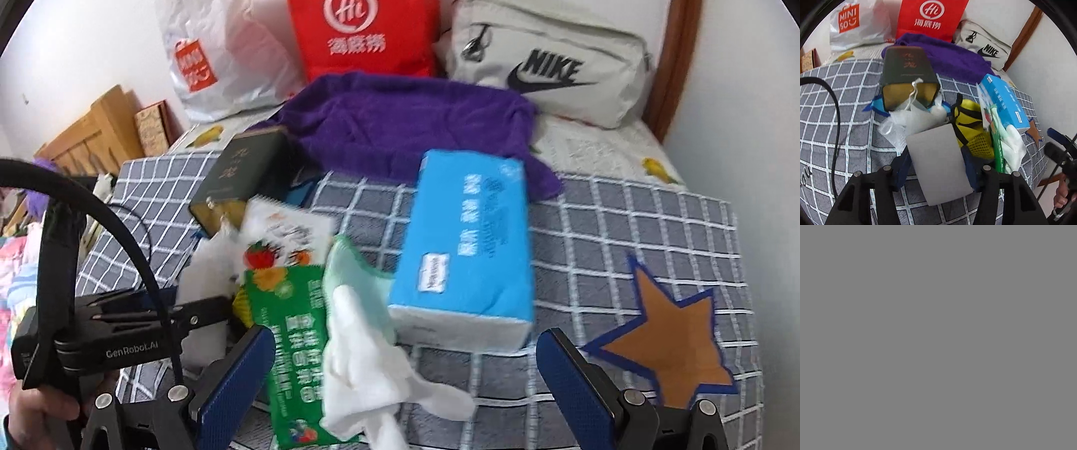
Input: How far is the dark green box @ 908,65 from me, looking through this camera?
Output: 5.3 in
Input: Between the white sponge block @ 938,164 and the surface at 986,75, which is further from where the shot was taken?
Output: The surface at 986,75
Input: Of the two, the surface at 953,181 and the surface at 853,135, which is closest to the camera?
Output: The surface at 953,181
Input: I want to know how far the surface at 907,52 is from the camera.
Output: 6.1 in
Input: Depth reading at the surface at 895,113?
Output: 5.1 in
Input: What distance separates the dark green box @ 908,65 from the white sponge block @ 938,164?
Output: 5.3 in
